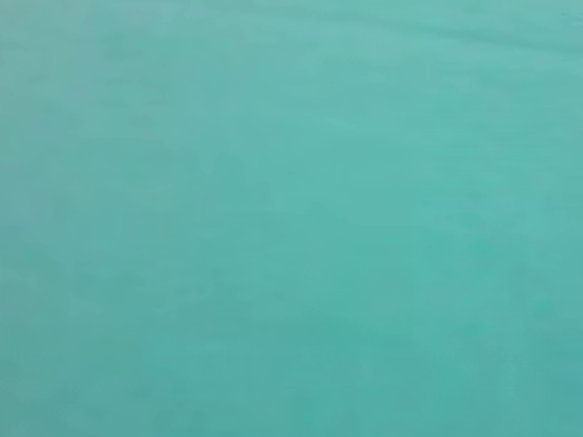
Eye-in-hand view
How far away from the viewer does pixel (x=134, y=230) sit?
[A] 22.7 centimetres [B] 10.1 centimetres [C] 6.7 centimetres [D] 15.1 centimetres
A

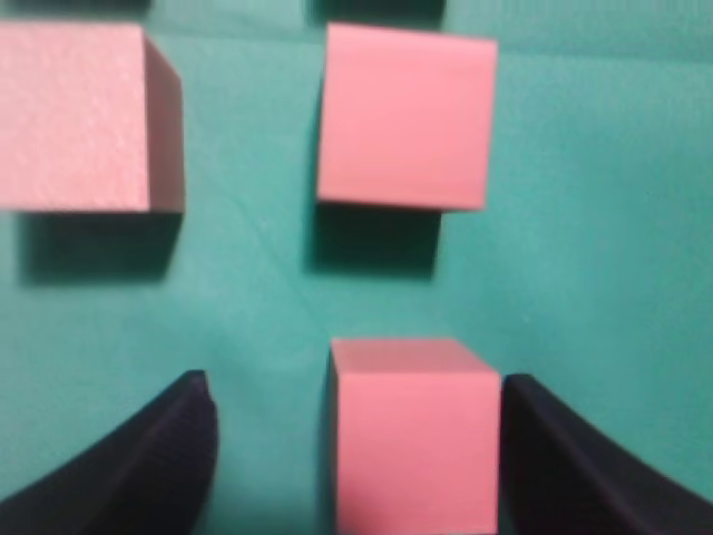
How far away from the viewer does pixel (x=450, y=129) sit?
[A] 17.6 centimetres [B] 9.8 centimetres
B

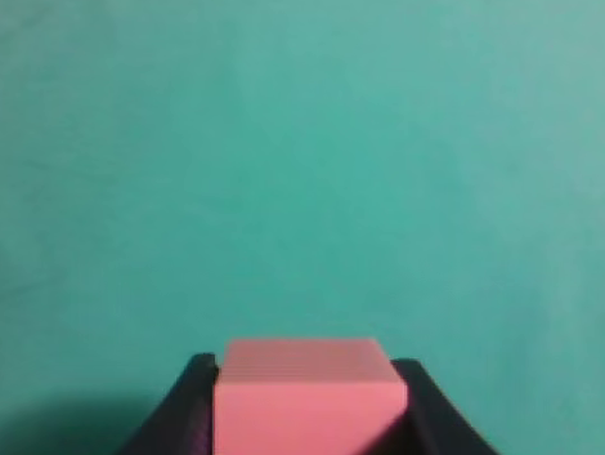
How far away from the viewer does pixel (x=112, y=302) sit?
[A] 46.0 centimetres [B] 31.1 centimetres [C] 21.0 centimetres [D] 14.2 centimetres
C

